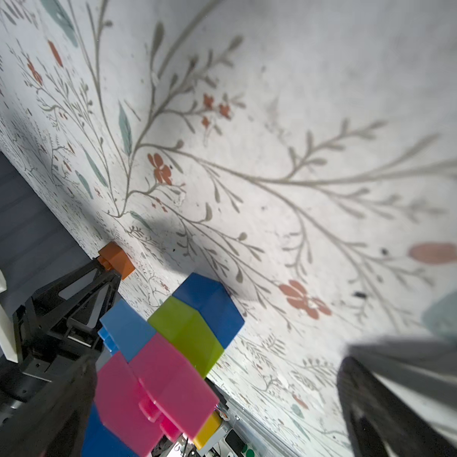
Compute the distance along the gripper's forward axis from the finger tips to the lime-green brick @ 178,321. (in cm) Approximately 3.6 centimetres.
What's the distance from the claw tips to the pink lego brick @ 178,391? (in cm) I estimate 2.5 centimetres.
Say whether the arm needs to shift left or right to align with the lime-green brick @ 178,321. Left, judging by the image.
